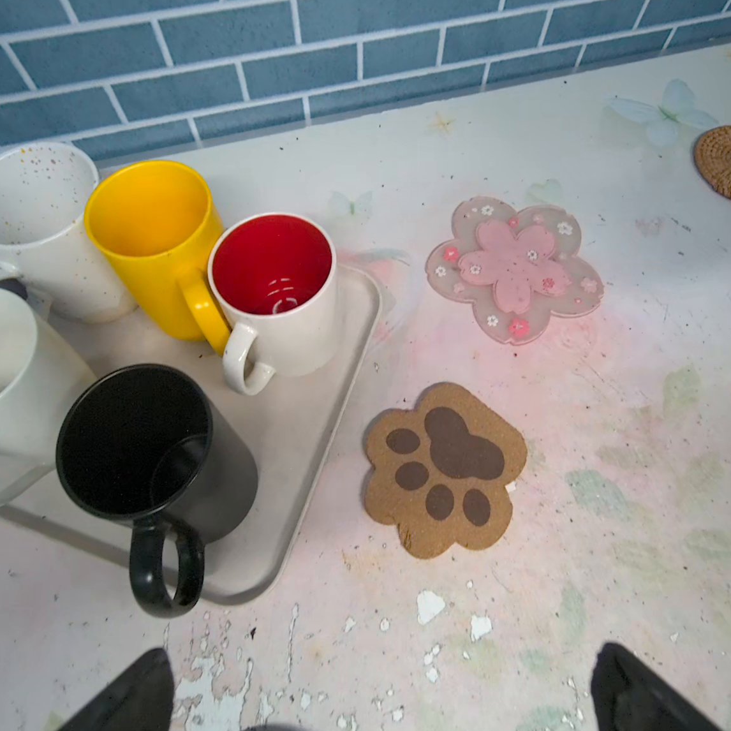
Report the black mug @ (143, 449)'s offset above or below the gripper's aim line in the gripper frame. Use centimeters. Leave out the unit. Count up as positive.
-7

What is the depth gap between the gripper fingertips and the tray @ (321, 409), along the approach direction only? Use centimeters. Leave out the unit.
24

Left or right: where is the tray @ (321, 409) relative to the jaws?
left

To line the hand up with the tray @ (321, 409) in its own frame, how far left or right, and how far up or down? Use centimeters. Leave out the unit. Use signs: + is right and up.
[-5, -7]

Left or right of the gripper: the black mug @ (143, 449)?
left

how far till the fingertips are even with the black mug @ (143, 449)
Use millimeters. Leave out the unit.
185

